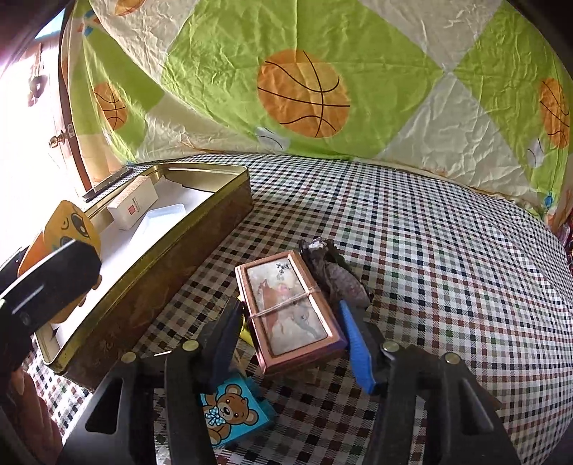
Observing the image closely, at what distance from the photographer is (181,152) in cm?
44.8

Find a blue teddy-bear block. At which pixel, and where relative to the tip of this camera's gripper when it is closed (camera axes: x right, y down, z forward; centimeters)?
(232, 414), offset (-2.8, 4.4, -4.9)

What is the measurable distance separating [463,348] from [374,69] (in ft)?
1.217

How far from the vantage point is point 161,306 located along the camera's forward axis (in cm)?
16.0

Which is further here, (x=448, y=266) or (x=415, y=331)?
(x=448, y=266)

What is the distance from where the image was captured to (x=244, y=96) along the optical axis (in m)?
0.315

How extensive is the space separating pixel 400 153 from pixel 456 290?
25.9 cm

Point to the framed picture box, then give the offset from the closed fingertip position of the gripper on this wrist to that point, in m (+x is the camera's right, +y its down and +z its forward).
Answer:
(290, 314), offset (0.000, -0.002, -0.023)

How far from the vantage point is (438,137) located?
0.274 meters

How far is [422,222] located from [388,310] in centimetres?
14.7

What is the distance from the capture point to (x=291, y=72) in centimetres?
27.1

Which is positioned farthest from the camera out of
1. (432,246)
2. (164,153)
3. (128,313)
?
(164,153)

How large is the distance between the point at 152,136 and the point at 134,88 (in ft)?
0.485

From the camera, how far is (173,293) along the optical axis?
172 mm

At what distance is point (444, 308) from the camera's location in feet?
0.491

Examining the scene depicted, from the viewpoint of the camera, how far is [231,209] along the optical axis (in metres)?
0.226

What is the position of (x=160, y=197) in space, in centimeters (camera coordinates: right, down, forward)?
(-20.1, -7.7, 29.5)

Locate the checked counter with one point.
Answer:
(447, 250)

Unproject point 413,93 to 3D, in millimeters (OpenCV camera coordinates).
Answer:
(195, -240, 242)

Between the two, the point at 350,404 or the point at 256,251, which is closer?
the point at 350,404
